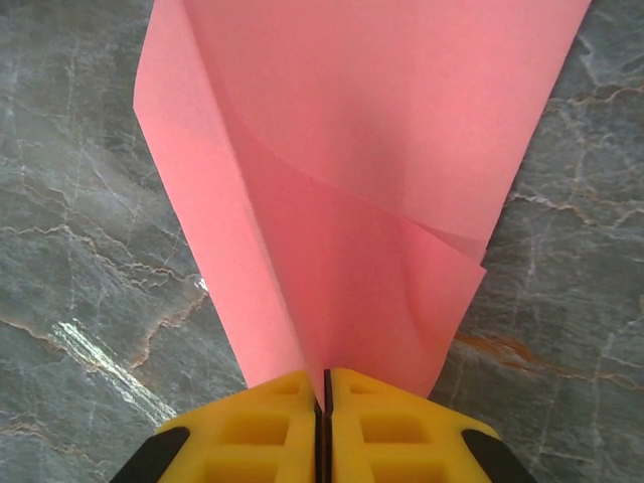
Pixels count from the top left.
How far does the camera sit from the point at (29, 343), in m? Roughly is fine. 0.12 meters
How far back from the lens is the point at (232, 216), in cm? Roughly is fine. 10 centimeters
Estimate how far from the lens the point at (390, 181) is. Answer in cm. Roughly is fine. 8 centimeters
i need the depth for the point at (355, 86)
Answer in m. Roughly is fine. 0.08 meters
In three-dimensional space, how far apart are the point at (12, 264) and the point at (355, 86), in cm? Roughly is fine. 12 centimeters
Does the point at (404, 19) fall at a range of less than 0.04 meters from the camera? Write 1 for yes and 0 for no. 0
